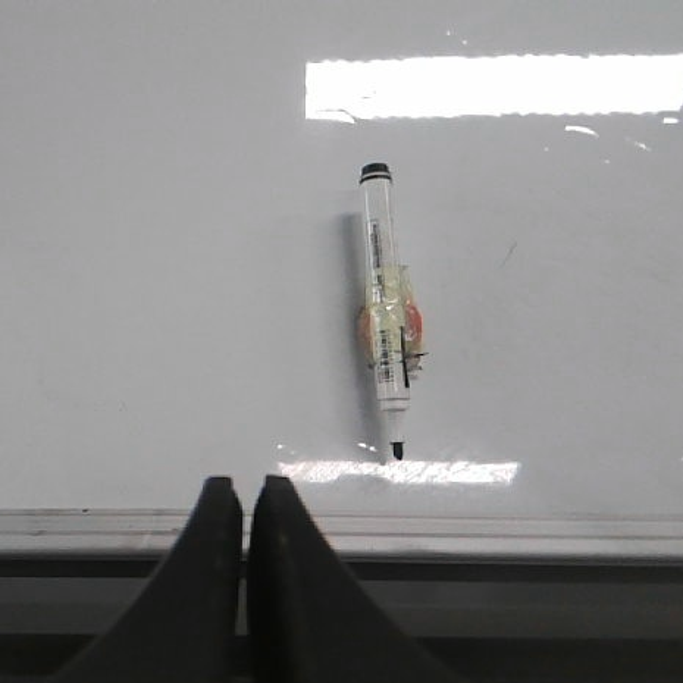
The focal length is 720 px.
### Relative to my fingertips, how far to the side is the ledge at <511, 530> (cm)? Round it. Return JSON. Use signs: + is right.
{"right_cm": 12}

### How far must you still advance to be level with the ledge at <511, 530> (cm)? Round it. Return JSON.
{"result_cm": 18}

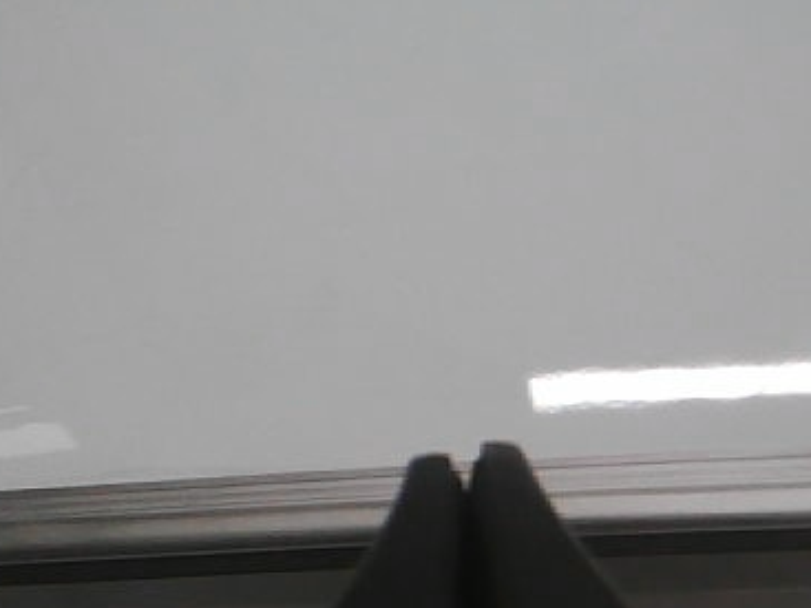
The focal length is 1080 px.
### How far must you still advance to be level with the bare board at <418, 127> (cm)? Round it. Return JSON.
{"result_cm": 22}

